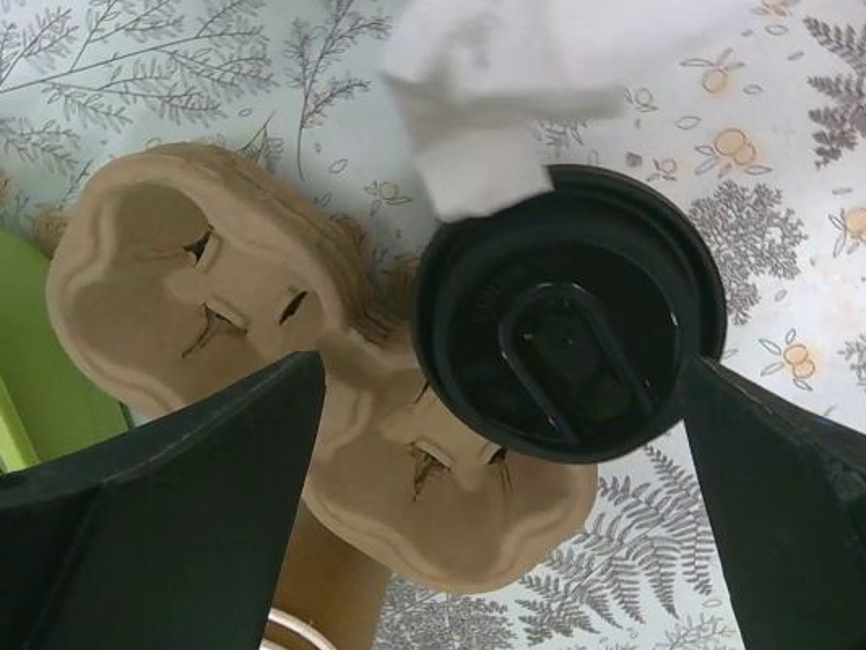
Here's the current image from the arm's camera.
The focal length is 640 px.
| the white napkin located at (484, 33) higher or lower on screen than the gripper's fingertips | higher |
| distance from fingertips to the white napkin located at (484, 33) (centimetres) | 9.6 |
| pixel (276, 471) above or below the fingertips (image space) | below |
